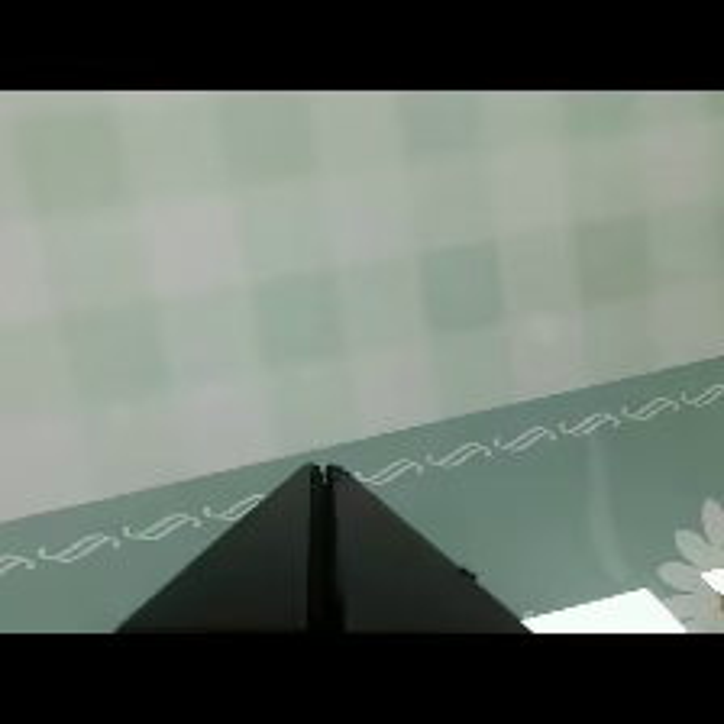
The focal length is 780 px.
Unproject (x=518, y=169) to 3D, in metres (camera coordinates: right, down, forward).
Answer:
(0.083, -0.094, 0.355)

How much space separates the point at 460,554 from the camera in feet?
1.215

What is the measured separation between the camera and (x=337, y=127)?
33.2 cm

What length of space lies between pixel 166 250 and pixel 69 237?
0.125 feet

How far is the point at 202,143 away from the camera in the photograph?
12.56 inches

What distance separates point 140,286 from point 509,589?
225 mm

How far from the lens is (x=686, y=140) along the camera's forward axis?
375mm

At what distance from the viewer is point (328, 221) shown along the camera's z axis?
13.21 inches

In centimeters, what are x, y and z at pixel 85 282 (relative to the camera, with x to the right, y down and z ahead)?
(-10.2, -3.7, 31.4)

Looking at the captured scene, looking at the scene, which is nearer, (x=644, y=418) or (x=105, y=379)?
(x=105, y=379)

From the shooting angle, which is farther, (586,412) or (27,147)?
(586,412)

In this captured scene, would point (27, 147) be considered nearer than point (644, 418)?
Yes

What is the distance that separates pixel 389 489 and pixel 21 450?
160 millimetres

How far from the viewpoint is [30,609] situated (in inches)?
12.79

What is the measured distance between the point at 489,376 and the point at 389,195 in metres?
0.096

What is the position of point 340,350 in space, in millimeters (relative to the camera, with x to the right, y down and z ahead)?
(2, -11, 344)

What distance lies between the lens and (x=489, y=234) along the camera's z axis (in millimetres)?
355

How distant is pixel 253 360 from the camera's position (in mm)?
334

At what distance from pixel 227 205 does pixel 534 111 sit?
0.483 feet

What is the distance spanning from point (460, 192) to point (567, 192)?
2.11 inches

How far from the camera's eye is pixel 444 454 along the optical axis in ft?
1.187
